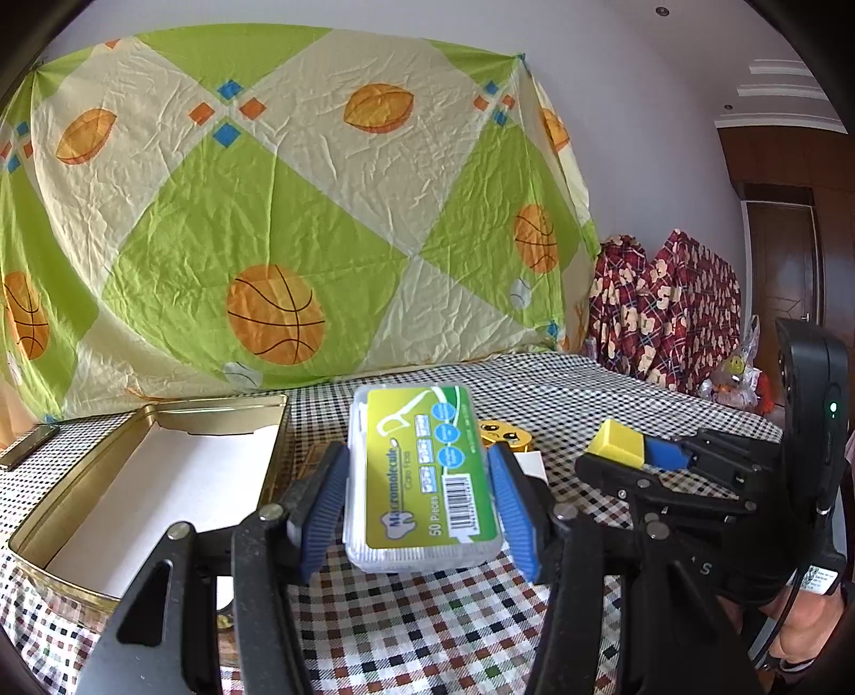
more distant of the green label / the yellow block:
The yellow block
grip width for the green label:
4.1 centimeters
